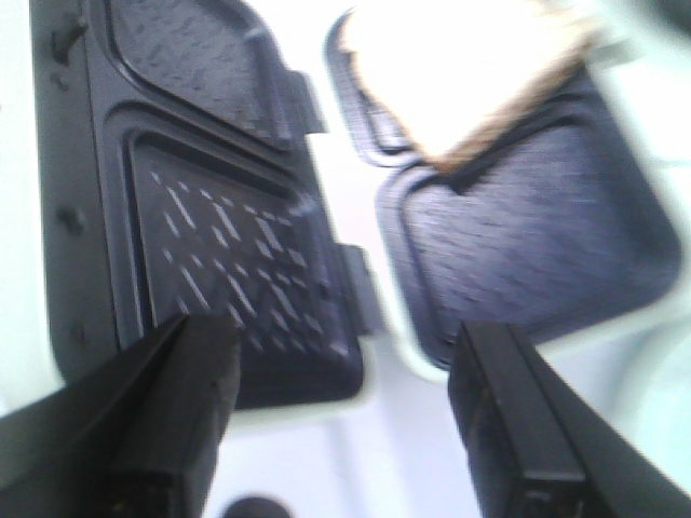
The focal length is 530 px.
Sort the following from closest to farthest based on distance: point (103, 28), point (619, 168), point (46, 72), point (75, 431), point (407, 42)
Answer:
point (75, 431)
point (46, 72)
point (103, 28)
point (619, 168)
point (407, 42)

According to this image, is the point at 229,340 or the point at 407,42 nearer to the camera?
the point at 229,340

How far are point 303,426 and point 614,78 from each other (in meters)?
0.28

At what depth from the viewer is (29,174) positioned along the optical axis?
0.15 meters

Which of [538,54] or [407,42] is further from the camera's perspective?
[407,42]

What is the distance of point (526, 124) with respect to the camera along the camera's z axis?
295mm

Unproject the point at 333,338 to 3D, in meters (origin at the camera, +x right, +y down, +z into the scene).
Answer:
(-0.006, 0.049, 0.250)

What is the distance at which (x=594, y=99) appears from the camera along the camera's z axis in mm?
281

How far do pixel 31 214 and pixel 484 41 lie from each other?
0.24 meters

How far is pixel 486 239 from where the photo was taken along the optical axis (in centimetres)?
28.9

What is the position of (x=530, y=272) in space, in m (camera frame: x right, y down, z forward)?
(0.095, 0.019, 0.275)

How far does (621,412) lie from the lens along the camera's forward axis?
10.93 inches

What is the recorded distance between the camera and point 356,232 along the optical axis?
30.9 cm

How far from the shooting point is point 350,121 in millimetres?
329

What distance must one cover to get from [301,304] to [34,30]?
14.6 cm

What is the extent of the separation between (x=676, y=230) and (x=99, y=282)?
0.25 m

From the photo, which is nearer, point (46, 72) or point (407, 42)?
point (46, 72)

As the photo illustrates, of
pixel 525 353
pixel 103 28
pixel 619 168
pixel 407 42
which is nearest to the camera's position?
pixel 525 353

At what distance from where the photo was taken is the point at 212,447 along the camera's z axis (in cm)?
9.3

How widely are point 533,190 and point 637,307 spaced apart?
0.252ft

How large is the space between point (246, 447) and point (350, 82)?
255mm

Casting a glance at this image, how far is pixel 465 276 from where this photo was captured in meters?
0.29

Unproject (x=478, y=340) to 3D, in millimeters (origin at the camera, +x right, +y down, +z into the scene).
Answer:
(27, 21, 107)
